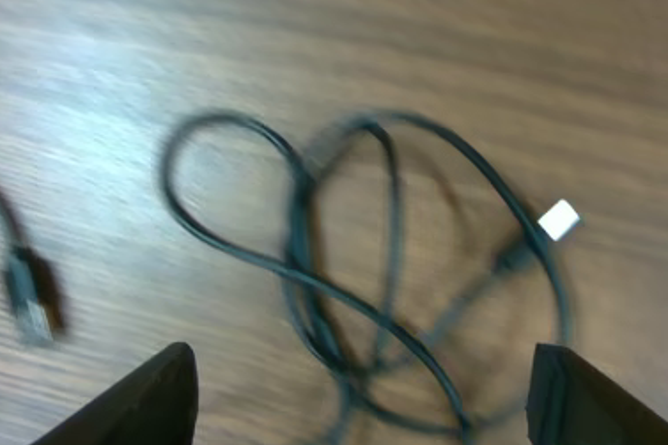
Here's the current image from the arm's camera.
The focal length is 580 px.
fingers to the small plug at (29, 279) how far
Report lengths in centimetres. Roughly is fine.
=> 15 centimetres.
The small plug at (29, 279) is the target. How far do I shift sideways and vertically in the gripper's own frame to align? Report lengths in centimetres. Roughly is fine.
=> Left: 12 centimetres, then down: 5 centimetres.
